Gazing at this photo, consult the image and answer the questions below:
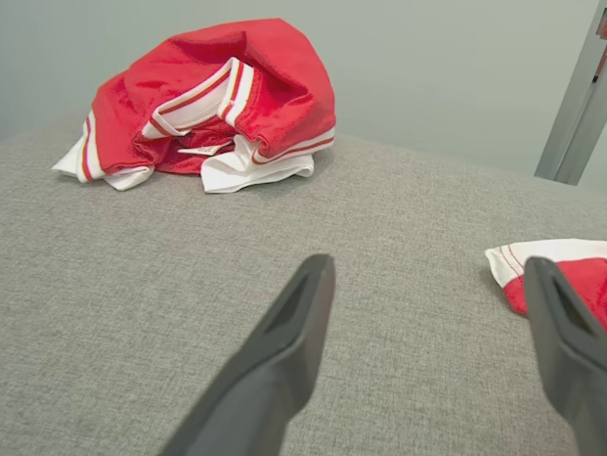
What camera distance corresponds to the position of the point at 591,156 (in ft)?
2.21

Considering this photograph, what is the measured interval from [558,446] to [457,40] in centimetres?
59.8

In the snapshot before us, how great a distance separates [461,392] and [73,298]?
19.3cm

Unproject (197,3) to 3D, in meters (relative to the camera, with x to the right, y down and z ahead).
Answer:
(-0.147, -0.322, 0.742)

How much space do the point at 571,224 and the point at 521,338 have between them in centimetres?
15.4

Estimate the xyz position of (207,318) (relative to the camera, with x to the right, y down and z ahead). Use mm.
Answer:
(-45, 45, 248)

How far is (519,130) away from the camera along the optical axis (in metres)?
0.69

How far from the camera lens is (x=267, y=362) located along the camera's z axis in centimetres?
7.7

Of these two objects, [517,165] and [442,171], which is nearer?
[442,171]

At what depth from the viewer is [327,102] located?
14.05 inches

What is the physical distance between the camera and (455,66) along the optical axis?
26.41 inches

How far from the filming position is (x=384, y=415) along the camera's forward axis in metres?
0.20

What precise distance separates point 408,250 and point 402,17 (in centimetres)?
48.4

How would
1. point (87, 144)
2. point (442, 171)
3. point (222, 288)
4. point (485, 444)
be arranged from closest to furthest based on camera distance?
point (485, 444)
point (222, 288)
point (87, 144)
point (442, 171)

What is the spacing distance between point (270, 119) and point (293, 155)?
0.03 meters

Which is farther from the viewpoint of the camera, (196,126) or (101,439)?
(196,126)

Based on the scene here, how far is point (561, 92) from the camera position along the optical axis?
0.64 metres

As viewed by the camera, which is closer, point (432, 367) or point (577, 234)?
point (432, 367)

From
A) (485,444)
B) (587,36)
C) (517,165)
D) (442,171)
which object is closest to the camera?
(485,444)

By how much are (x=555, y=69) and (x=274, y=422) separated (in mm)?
711

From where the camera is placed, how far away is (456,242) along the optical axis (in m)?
0.31

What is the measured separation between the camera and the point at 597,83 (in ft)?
2.04

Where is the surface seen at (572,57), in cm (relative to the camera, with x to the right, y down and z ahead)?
(37.3, -24.3, 61.3)
